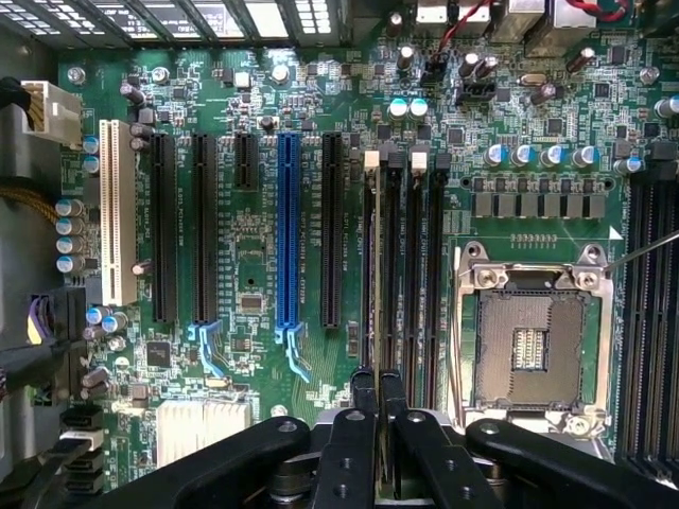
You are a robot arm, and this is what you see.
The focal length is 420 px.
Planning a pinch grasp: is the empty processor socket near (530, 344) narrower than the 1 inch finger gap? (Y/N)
N
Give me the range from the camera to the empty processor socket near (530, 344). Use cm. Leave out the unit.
19.8
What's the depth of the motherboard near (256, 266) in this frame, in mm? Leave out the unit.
203
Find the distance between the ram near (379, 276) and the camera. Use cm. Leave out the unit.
19.7
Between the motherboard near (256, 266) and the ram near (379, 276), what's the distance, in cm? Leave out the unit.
6.0
